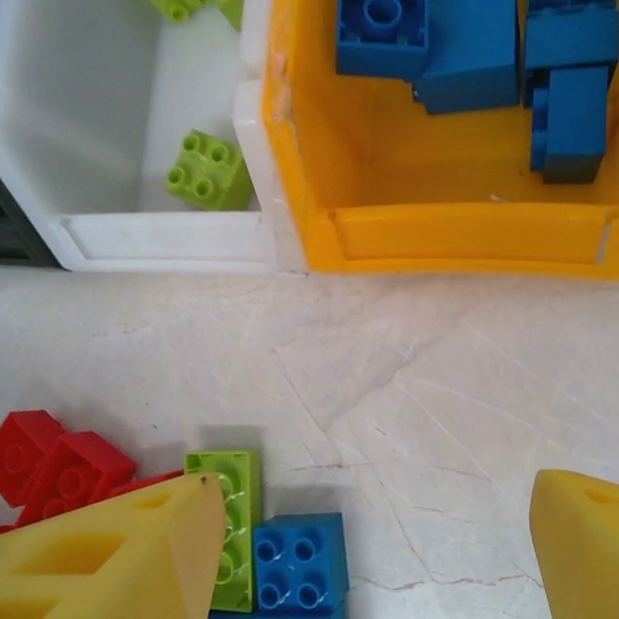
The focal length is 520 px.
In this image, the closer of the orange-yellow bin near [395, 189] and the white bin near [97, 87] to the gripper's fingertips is the orange-yellow bin.
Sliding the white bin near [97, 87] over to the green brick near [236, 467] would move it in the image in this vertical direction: down.
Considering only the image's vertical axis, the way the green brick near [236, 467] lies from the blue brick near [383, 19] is down.
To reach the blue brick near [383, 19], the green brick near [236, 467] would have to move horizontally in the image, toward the right.
